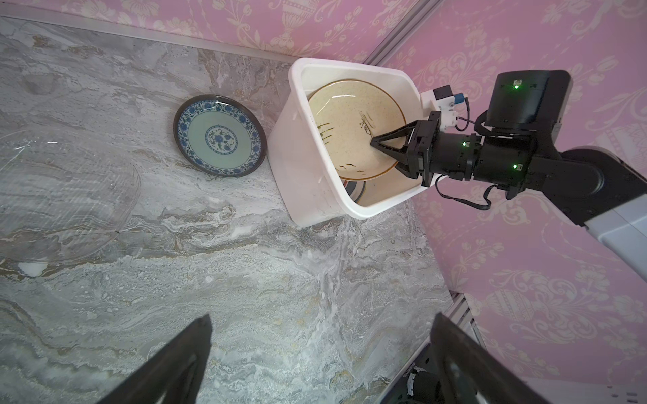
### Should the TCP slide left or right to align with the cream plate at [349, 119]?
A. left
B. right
B.

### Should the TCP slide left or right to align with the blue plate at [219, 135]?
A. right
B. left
B.

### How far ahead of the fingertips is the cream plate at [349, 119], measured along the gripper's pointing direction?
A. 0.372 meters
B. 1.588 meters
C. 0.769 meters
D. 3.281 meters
A.

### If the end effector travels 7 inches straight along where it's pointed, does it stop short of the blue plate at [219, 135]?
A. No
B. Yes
B.

